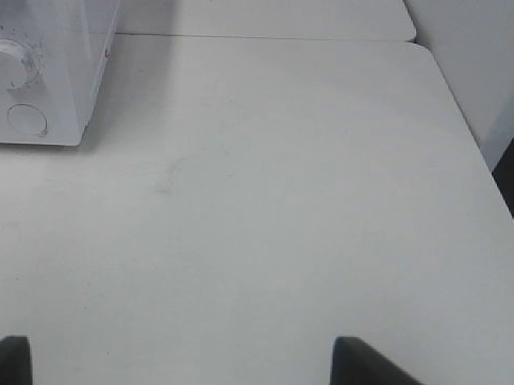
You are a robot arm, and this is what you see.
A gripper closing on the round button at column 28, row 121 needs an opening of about 3.6 centimetres.
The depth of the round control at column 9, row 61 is 43.5 centimetres.
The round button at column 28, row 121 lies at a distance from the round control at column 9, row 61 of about 7.4 centimetres.
